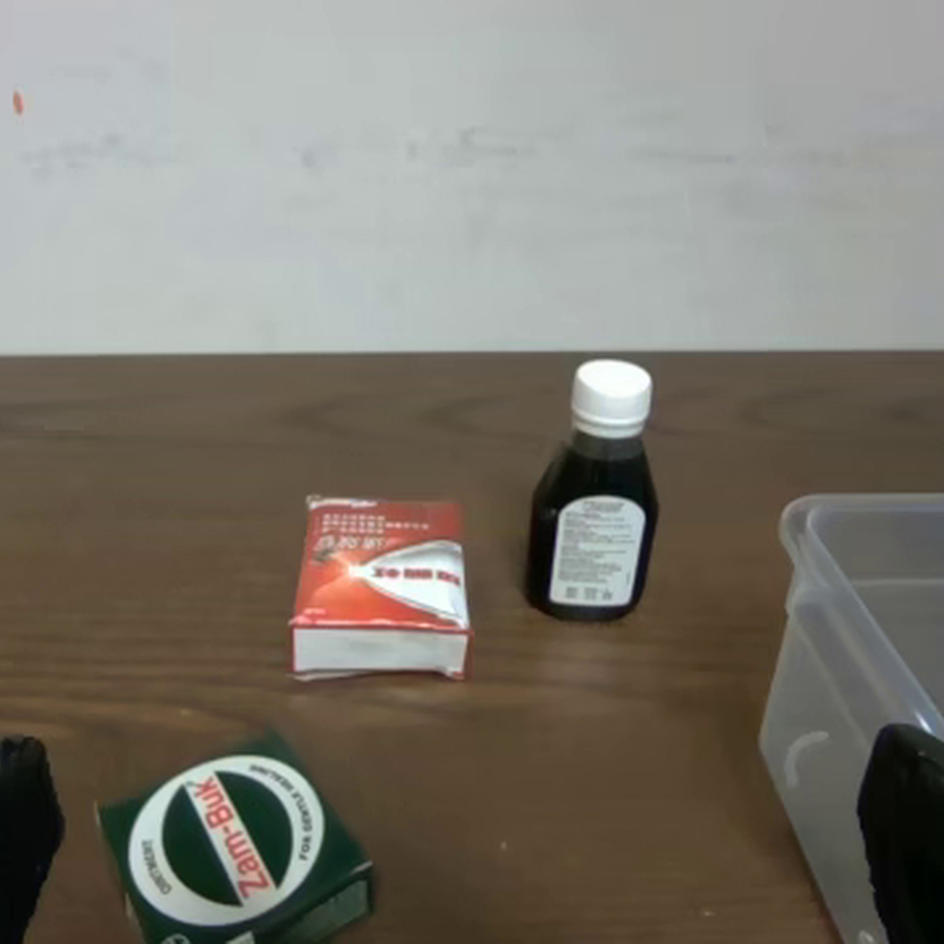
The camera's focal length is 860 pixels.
The green box at column 242, row 864: lateral and vertical shift needed to align the TCP in centimetres? Count right and up as positive. -5.5, -13.2
Is the small dark bottle at column 593, row 499 within 4.4 centimetres of the gripper's line of approach? Return a boolean. False
to reach the white cap at column 609, row 381 do the jaws go right? Return a boolean. True
After going 14 centimetres forward, am I still short of the white cap at column 609, row 381? Return a boolean. True
